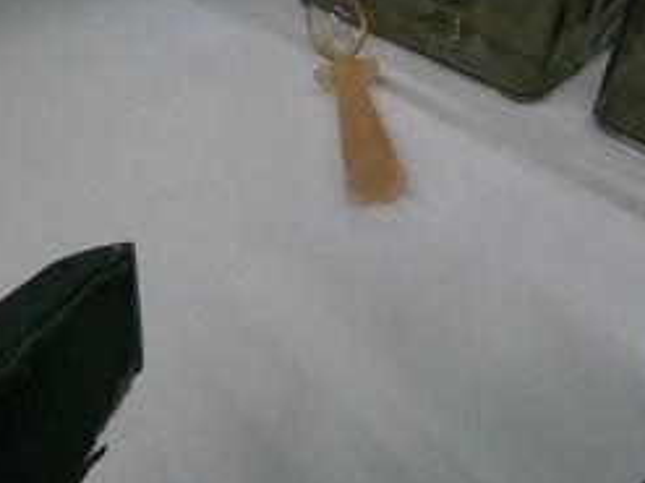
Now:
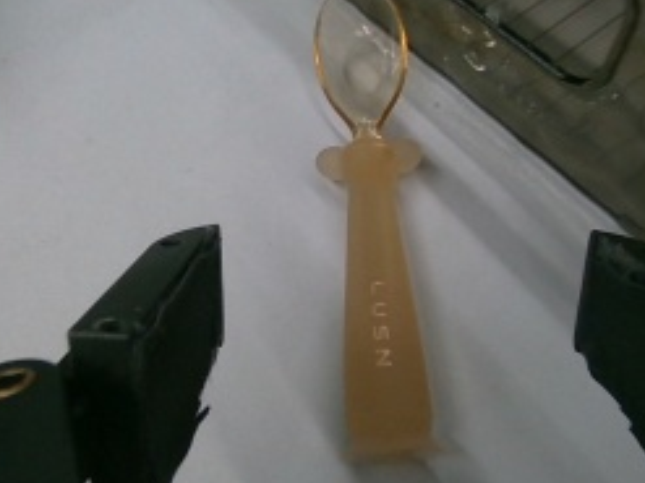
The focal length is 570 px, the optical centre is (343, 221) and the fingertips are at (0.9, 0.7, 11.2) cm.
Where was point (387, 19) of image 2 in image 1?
[351, 12]
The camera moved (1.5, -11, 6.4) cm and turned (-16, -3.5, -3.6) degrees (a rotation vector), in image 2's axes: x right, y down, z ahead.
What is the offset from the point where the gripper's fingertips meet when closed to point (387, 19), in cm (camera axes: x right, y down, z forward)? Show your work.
Match in image 1: (351, 12)
Lens distortion: small
Without the rotation = (351, 12) rotated by (16, 3.5, 3.6) degrees = (411, -194)
Shift in y = -194 − 19 = -213 px
Pixels from centre = -194 − 221 = -415 px
Depth = (focal length × move down − pixels from centre × move ahead) / shift = (570 × (-11) − (-415) × 6.4) / (-213) = (-6270 − (-2656)) / (-213) = -3614 / (-213) = 17.0 cm
Right of the camera = (x − centre x) × depth / focal length = (387 − 343) × 17.0 / 570 = 1.3 cm
Down from the camera = (y − centre y) × depth / focal length = (19 − 221) × 17.0 / 570 = -6.0 cm
Offset = (right, down, depth) − fingertips = (1.3, -6.0, 17.0) − (0.9, 0.7, 11.2) = (0.4, -6.7, 5.8) cm
Between the fingers? no
